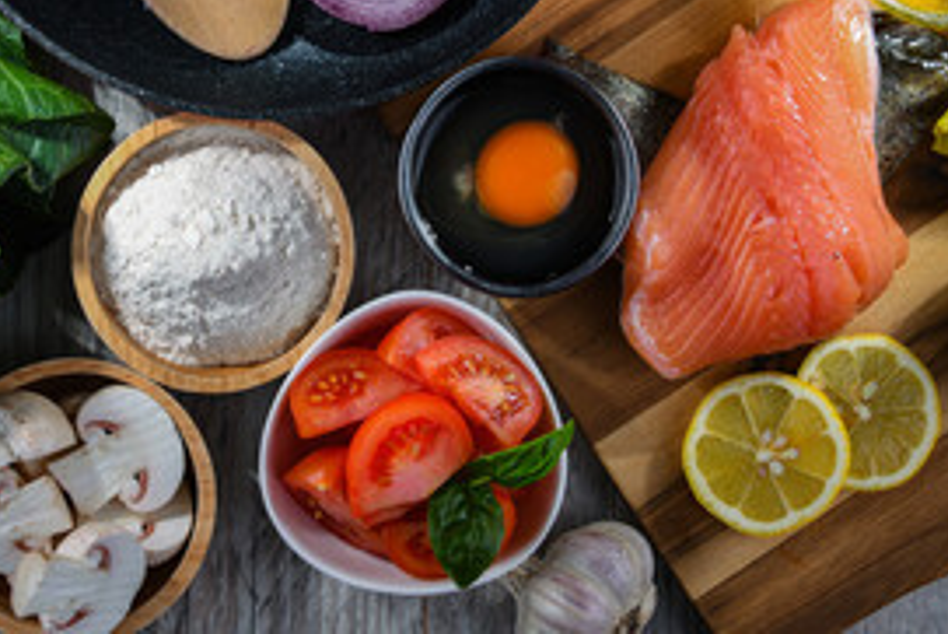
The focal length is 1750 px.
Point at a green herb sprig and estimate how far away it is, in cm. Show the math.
Position in the image: (477, 506)
Endpoints: (439, 562), (568, 422)
Size in the image = sqrt((568 - 439)**2 + (562 - 422)**2) = 190 px
True size ~ 5.8 cm
Distance from the camera = focal length * true size / size in the image = 1750 * 5.8 / 190 = 53.4 cm
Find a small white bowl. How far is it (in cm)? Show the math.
Position in the image: (292, 453)
Endpoints: (299, 555), (515, 338)
Size in the image = sqrt((515 - 299)**2 + (555 - 338)**2) = 306 px
True size ~ 10.1 cm
Distance from the camera = focal length * true size / size in the image = 1750 * 10.1 / 306 = 57.8 cm
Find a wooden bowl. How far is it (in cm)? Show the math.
Position in the image: (148, 155)
Endpoints: (197, 117), (208, 390)
Size in the image = sqrt((208 - 197)**2 + (390 - 117)**2) = 273 px
True size ~ 9.2 cm
Distance from the camera = focal length * true size / size in the image = 1750 * 9.2 / 273 = 59.0 cm
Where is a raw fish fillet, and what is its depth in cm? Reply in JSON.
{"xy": [764, 197], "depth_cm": 58.3}
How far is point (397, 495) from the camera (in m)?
0.56
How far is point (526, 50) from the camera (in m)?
0.60
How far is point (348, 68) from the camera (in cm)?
56.6
